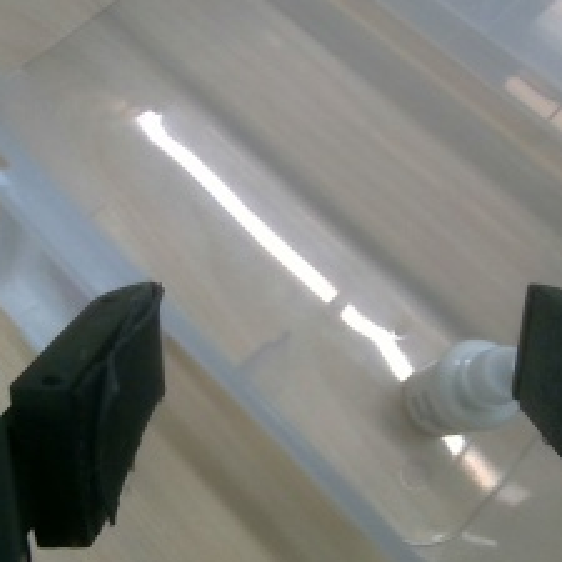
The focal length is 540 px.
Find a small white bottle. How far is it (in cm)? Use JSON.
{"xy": [460, 400], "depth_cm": 17.4}
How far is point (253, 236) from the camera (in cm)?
25.3
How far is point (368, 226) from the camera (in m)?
0.26
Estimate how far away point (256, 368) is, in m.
0.23
